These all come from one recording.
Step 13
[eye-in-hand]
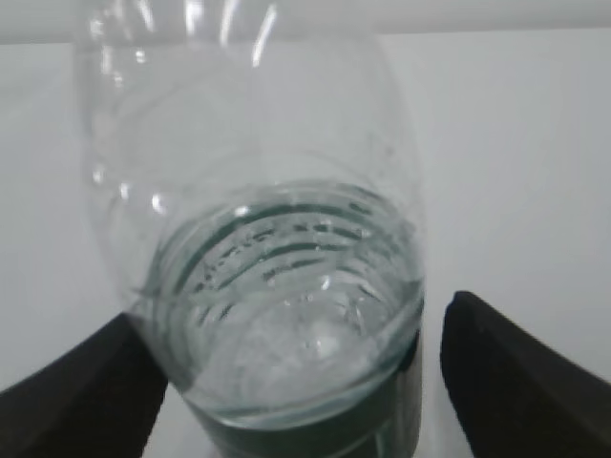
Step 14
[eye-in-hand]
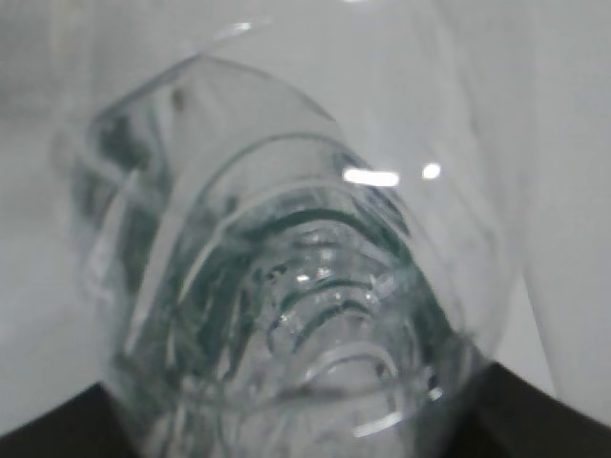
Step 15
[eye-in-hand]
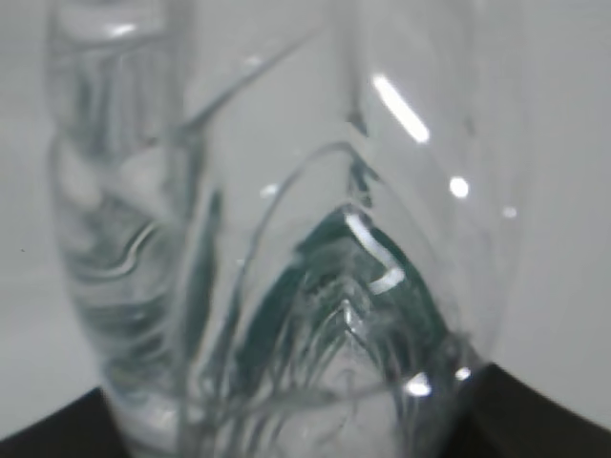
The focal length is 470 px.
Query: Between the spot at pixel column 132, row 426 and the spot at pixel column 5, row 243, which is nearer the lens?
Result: spot at pixel column 132, row 426
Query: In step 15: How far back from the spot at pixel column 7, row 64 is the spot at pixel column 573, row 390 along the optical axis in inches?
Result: 6.3
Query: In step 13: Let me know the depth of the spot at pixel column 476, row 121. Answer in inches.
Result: 11.2
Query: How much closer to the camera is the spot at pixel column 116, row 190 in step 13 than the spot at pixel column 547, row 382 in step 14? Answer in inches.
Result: 7.0
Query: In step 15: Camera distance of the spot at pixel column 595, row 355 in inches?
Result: 14.4
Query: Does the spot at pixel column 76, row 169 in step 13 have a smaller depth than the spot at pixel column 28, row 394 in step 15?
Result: no
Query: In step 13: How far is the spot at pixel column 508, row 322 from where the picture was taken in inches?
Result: 3.9
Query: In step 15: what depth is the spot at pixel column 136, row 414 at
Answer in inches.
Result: 2.8
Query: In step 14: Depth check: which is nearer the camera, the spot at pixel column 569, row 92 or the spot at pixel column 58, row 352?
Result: spot at pixel column 58, row 352
